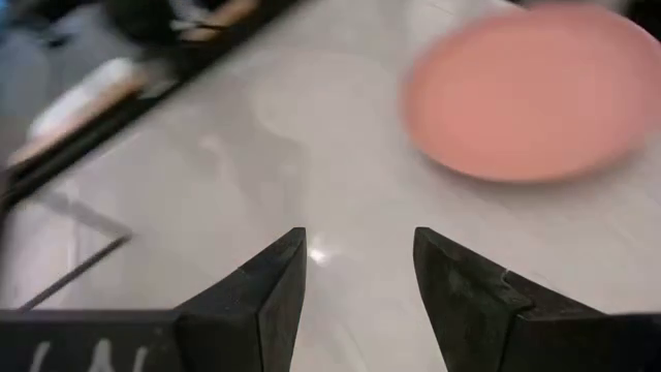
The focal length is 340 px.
(1) Relative move from jaws to the salmon plate located at (527, 88)?
Solution: 169 mm right, 38 mm up and 224 mm forward
